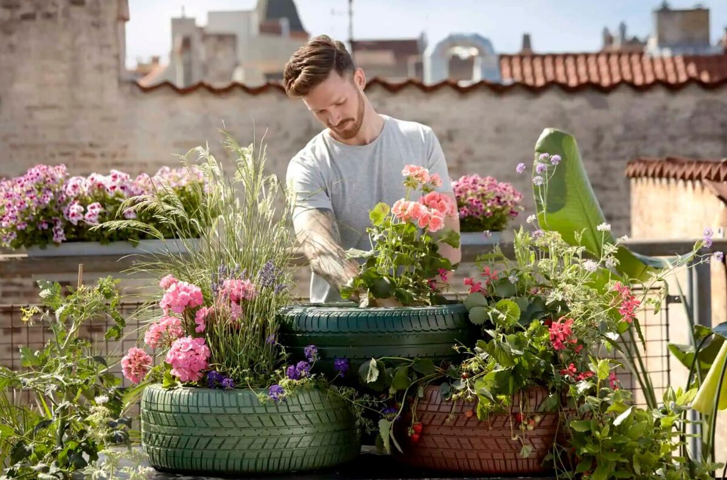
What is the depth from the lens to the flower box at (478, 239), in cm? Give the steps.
Opposite edges: (460, 239), (501, 238)
True span across the view ≈ 22.1 cm
Span in the image = √((501 − 460)² + (239 − 238)²) = 41 px
Focal length ≈ 1070 px
Distance from the camera = focal length × true span ÷ span in the image = 1070 × 22.1 ÷ 41 = 576.8 cm
